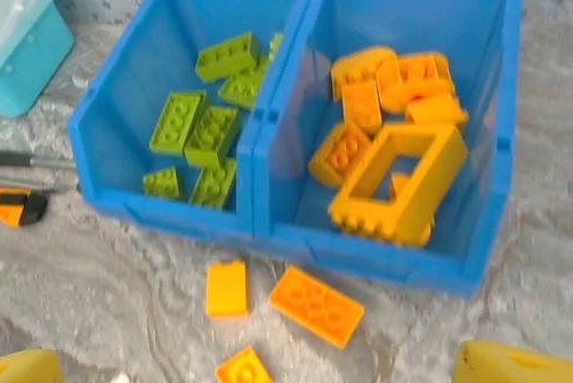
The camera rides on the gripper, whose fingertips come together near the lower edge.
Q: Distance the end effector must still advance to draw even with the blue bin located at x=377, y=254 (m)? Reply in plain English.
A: The gripper's remaining advance to be level with the blue bin located at x=377, y=254 is 0.182 m.
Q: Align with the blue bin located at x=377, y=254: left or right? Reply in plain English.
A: To reach the blue bin located at x=377, y=254, the hand has to go right.
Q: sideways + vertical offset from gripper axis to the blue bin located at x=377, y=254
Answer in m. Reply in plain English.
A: The alignment correction needed for the blue bin located at x=377, y=254 in the gripper's own frame is 0.083 m right and 0.089 m down.
